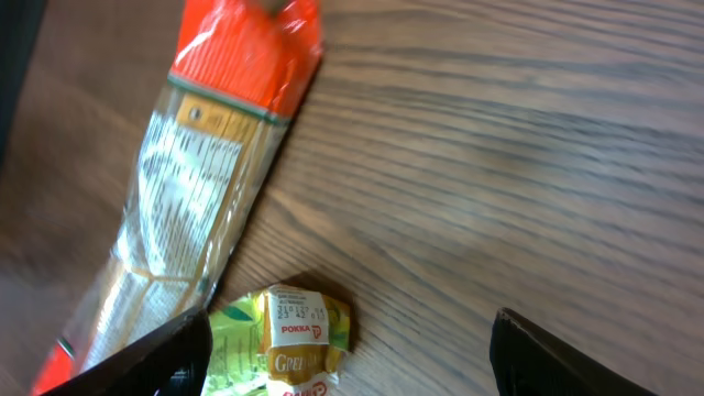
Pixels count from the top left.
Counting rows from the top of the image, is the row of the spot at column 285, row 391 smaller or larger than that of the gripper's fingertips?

larger

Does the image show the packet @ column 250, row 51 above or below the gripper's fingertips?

above

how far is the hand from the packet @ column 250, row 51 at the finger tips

5.1 in

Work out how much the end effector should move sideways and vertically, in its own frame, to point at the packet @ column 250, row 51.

left 1.8 in, up 2.5 in

